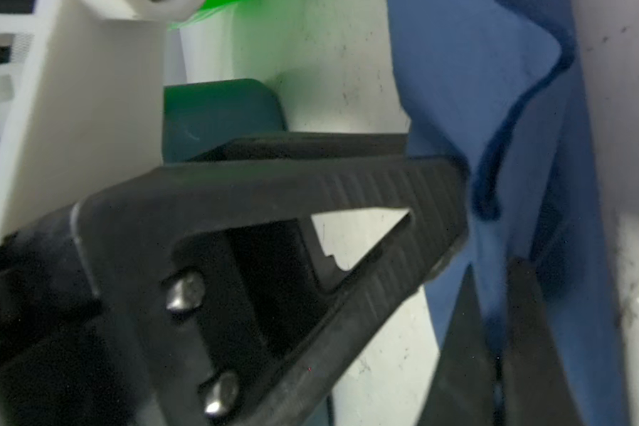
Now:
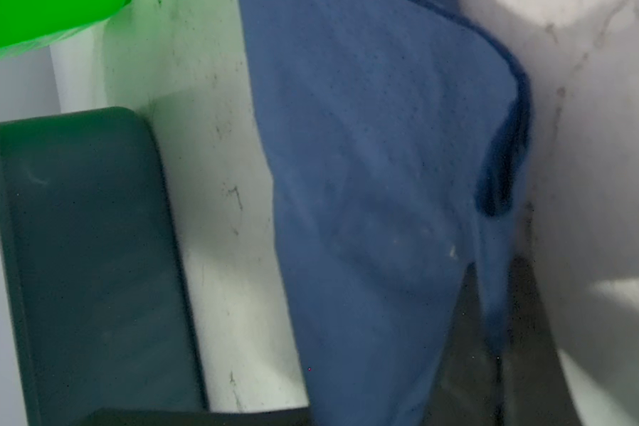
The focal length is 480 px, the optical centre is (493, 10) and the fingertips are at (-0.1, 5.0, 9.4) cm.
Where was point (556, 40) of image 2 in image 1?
out of view
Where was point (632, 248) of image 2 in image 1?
out of view
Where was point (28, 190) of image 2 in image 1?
[184, 144]
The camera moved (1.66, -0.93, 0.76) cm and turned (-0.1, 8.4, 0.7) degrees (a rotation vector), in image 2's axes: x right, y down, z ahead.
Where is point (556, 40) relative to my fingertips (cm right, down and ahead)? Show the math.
In image 1: out of view, so can't triangulate
Depth ≈ 8.6 cm
Right of the camera = (x − centre x) × depth ÷ focal length = (556 − 493) × 8.6 ÷ 480 = 1.1 cm
Down from the camera = (y − centre y) × depth ÷ focal length = (40 − 10) × 8.6 ÷ 480 = 0.5 cm
From the fingertips = (right, down, depth) − fingertips = (1.1, 0.5, 8.6) − (-0.1, 5.0, 9.4) = (1.2, -4.5, -0.8) cm
If I closed now, would that point be between the fingertips? no
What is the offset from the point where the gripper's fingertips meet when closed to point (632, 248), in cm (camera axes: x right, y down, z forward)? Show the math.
In image 1: out of view, so can't triangulate
Depth ≈ 8.0 cm
Right of the camera ≈ 2.3 cm
Down from the camera ≈ 3.7 cm
From the fingertips = (right, down, depth) − fingertips = (2.3, 3.7, 8.0) − (-0.1, 5.0, 9.4) = (2.4, -1.3, -1.4) cm
If I closed now, would that point be between the fingertips? no
